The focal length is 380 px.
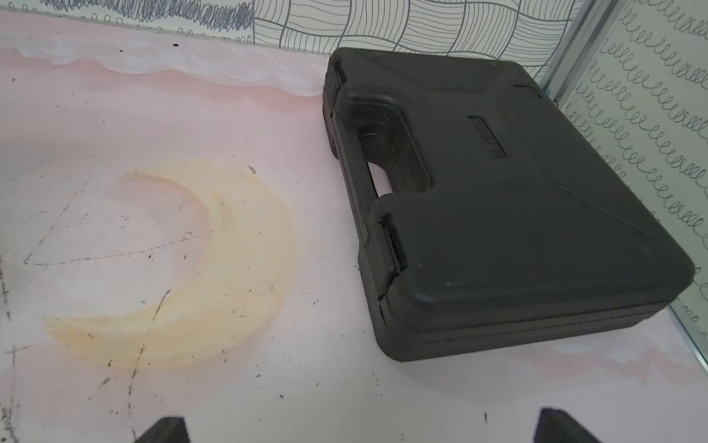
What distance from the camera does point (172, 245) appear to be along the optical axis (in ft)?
0.791

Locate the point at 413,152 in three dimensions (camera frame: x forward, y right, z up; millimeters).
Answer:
(251, 39, 43)

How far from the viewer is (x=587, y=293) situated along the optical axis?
19.8 cm

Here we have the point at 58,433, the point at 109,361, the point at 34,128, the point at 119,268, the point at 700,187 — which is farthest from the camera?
the point at 700,187

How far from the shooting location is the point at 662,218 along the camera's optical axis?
1.217 feet

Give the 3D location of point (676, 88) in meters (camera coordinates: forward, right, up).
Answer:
(0.362, 0.313, 0.121)

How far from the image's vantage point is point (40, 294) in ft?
0.683

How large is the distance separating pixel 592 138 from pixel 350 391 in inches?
17.01

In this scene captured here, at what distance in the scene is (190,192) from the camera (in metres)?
0.270

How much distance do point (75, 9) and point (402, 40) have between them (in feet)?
1.214

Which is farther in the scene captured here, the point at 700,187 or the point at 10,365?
the point at 700,187

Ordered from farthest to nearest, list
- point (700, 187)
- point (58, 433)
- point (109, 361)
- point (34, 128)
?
point (700, 187), point (34, 128), point (109, 361), point (58, 433)

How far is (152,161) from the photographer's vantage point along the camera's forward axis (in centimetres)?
28.4

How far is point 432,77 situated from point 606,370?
0.228m

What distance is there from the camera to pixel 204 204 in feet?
0.874

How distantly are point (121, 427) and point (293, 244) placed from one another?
12.9 centimetres

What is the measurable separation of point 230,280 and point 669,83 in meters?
0.440

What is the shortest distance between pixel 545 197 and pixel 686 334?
155 millimetres

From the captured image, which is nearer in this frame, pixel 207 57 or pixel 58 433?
pixel 58 433

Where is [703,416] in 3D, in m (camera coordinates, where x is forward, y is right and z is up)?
(0.229, 0.212, -0.110)

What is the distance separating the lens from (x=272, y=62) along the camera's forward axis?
1.318 feet

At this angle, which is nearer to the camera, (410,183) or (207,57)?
(410,183)

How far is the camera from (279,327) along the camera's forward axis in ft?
0.717
